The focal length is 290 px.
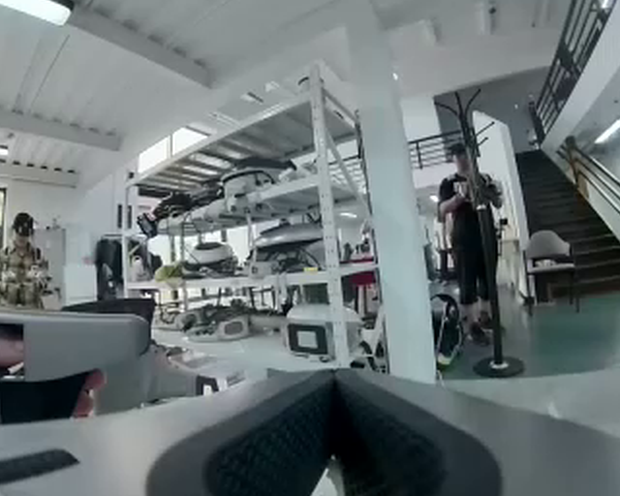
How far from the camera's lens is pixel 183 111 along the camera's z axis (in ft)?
8.08

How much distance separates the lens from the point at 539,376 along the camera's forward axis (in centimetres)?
117.1

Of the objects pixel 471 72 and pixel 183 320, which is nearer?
pixel 183 320

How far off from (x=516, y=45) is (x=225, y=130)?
676.5 centimetres

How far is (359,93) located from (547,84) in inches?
192.08

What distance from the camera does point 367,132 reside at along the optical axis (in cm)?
147.8

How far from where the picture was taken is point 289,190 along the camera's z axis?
123.8 cm

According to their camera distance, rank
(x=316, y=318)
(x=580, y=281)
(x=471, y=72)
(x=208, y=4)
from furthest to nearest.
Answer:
(x=471, y=72)
(x=580, y=281)
(x=208, y=4)
(x=316, y=318)

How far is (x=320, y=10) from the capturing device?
161.1cm

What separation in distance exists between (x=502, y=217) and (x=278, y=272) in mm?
2809

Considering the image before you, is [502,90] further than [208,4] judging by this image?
Yes

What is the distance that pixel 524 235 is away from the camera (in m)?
2.43

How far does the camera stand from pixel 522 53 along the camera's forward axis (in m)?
4.46

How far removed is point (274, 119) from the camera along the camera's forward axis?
4.523 ft

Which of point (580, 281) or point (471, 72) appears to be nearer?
point (580, 281)

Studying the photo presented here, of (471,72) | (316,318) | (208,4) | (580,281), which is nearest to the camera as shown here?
(316,318)

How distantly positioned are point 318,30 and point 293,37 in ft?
0.66

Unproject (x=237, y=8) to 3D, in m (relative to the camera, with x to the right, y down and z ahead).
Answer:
(-0.515, -1.548, 1.545)

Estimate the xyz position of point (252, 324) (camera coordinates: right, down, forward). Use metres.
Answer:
(-0.348, 0.464, 1.758)

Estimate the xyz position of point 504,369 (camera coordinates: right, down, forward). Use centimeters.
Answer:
(103.3, 68.3, 134.0)

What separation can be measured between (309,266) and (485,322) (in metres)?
1.69

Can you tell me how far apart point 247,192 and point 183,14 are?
4.536 feet

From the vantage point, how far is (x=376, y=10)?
1.44 m
